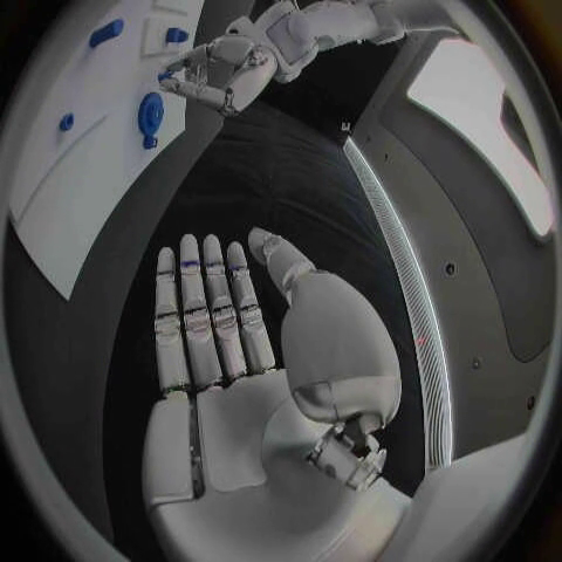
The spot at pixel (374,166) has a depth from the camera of 206 centimeters.
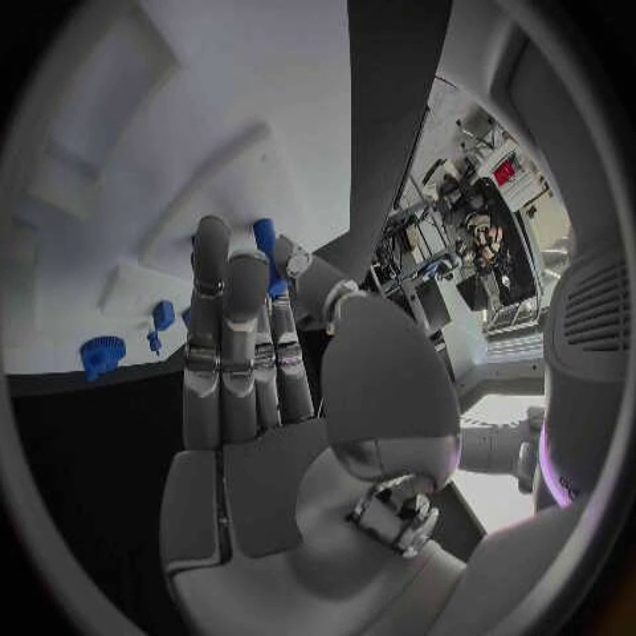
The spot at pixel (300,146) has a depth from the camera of 9 centimeters.
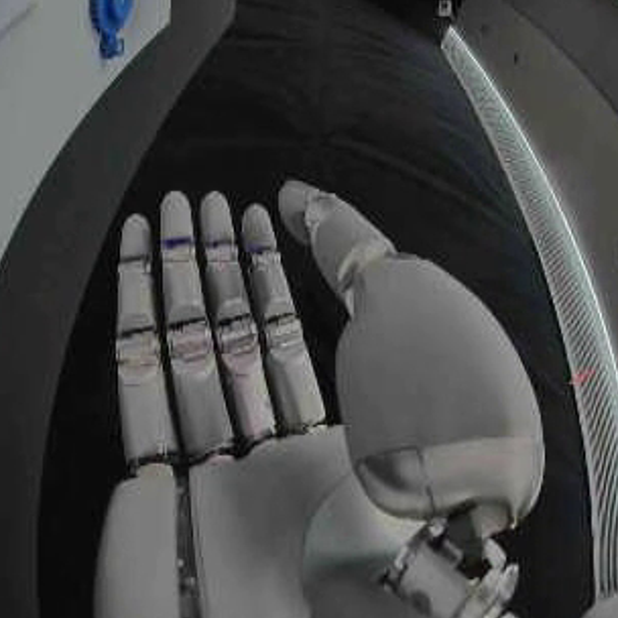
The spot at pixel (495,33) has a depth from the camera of 173 centimeters.
